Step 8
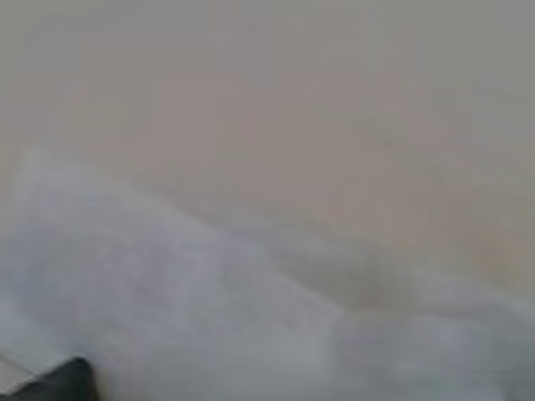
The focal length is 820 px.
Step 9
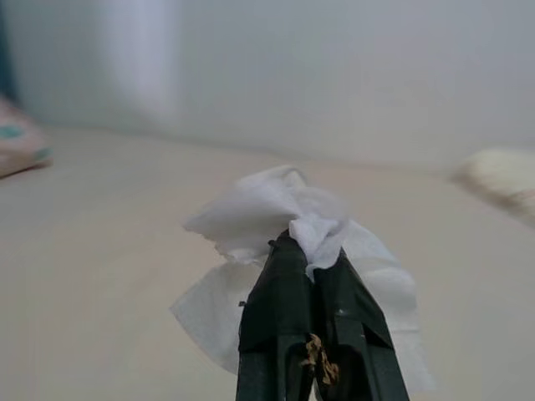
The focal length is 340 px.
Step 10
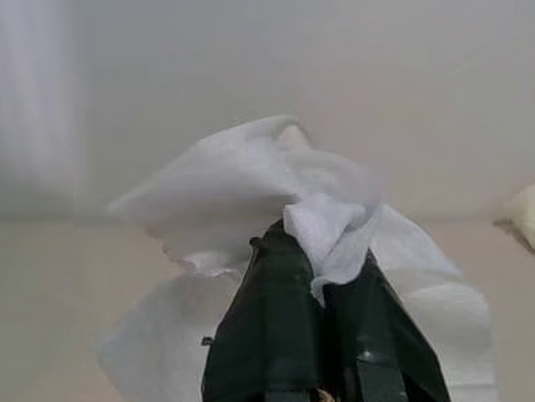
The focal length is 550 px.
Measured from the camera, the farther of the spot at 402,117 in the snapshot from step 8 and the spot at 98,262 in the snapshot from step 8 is the spot at 402,117 in the snapshot from step 8.
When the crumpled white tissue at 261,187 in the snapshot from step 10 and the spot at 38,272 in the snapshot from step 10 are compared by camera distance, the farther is the spot at 38,272 in the snapshot from step 10.
